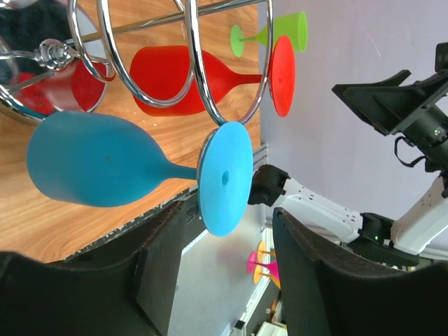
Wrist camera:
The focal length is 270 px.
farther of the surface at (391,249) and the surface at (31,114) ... the surface at (391,249)
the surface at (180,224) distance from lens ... 0.130m
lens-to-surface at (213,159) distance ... 0.157m
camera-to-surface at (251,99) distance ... 0.804m
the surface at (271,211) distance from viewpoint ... 0.999m
